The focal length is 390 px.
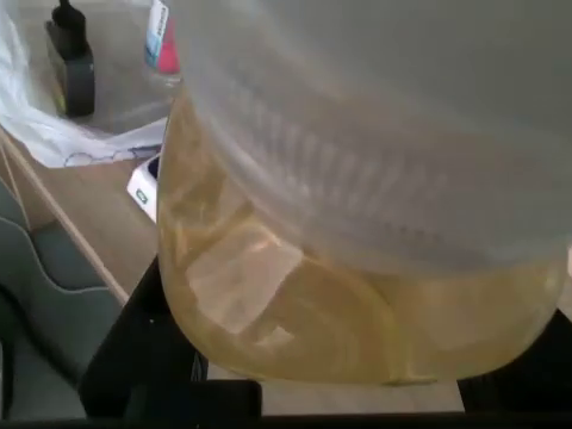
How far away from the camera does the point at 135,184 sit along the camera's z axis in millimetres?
464

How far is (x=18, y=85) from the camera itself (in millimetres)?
419

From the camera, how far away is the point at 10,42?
1.385 feet

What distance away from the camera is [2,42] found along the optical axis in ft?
1.369

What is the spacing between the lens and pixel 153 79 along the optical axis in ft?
1.797

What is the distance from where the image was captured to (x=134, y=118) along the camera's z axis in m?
0.530

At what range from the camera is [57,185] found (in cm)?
45.5

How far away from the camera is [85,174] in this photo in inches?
18.88

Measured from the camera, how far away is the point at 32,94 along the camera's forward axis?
429mm
